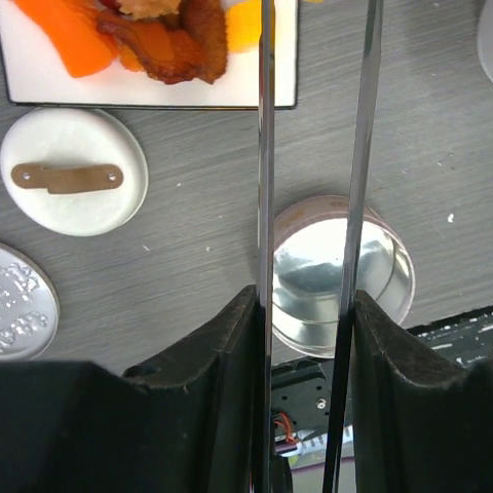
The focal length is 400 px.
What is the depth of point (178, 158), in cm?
34.7
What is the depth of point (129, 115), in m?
0.329
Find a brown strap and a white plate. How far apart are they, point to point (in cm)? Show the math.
Brown strap: at (30, 175), depth: about 31.1 cm
White plate: at (38, 79), depth: about 29.2 cm
Difference across the image: about 6.9 cm
Depth difference = 31.1 - 29.2 = 1.9 cm
Distance = sqrt(difference across the image^2 + depth difference^2) = sqrt(6.9^2 + 1.9^2) = 7.2 cm
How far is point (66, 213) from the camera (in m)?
0.328
